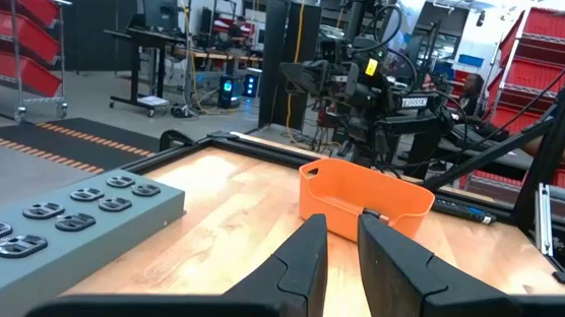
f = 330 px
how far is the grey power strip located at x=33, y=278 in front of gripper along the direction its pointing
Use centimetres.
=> 12.1 cm
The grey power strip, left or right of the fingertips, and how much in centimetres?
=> left: 24.0 cm
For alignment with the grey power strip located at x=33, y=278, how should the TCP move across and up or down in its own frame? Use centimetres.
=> left: 24.0 cm, down: 11.6 cm
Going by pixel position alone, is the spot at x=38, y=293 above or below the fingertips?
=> below
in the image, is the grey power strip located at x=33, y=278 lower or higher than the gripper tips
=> lower
